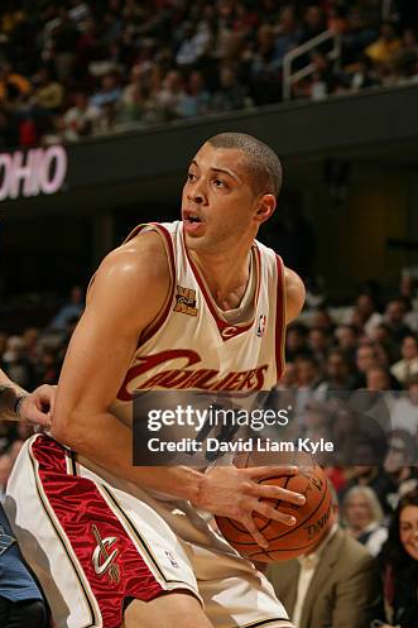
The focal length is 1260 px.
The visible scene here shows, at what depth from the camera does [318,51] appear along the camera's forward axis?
14055 millimetres

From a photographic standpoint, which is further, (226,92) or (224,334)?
(226,92)

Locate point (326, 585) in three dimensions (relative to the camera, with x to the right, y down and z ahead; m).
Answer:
(0.54, 1.26, 5.85)

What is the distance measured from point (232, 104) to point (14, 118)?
337cm

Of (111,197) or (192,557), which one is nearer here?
(192,557)

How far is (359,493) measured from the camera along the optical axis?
6.58 metres

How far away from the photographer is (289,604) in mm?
5959

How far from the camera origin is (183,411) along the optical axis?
3.62 meters

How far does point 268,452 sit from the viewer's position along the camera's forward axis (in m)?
3.56

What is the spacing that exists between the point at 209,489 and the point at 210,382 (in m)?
0.40

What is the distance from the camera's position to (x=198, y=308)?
3.61 m

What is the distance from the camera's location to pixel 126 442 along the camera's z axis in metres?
3.39

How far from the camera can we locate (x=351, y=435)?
4.57m

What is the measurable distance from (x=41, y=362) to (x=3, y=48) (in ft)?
22.5

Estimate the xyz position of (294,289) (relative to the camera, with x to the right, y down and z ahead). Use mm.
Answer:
(273, -76, 3998)

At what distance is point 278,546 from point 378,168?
13396mm

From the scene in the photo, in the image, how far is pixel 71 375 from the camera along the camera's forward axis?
3347mm

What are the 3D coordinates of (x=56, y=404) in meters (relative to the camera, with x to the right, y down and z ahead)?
(-0.41, 0.25, 3.40)

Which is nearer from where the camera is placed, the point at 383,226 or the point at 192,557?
the point at 192,557

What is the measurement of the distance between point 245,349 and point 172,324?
28 centimetres

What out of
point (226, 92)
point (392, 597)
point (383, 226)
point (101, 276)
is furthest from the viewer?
point (383, 226)

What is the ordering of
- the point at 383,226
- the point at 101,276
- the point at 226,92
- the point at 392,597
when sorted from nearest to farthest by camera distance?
the point at 101,276, the point at 392,597, the point at 226,92, the point at 383,226

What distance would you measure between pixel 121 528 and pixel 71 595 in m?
0.22
